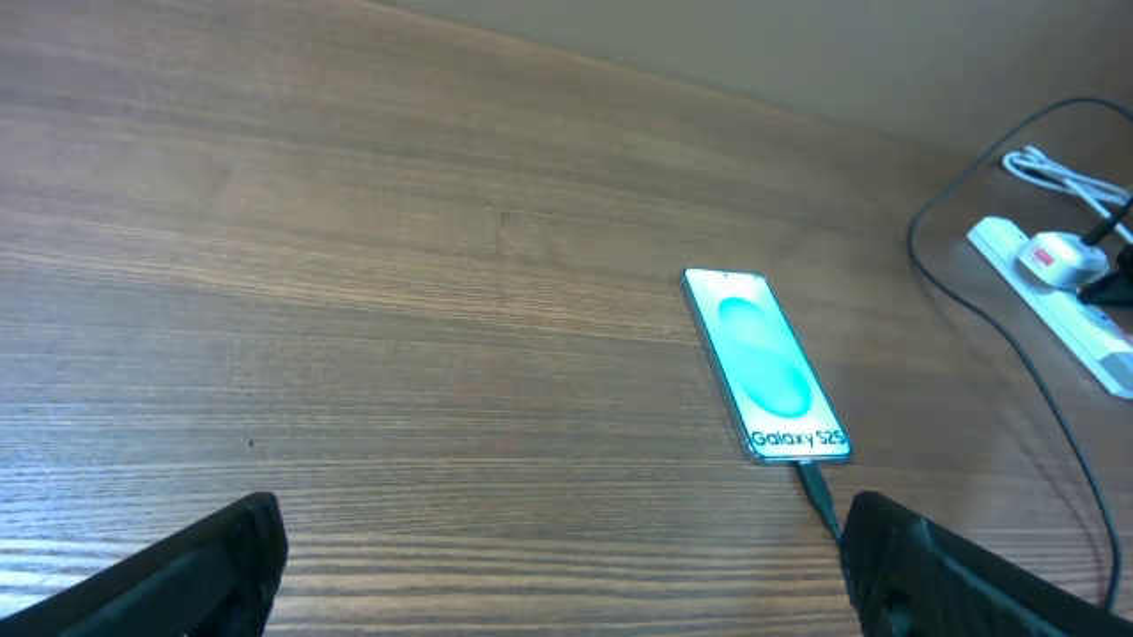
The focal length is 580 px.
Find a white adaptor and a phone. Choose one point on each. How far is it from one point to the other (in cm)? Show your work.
White adaptor: at (1080, 324), depth ≈ 49.9 cm
Phone: at (776, 400), depth ≈ 33.9 cm
Gap across the image ≈ 33.1 cm
Depth gap = 49.9 - 33.9 = 16.0 cm
Straight-line distance = sqrt(gap across the image^2 + depth gap^2) = sqrt(33.1^2 + 16.0^2) = 36.8 cm
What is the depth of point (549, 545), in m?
0.250
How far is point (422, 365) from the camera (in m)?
0.289
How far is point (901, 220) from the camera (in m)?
0.574
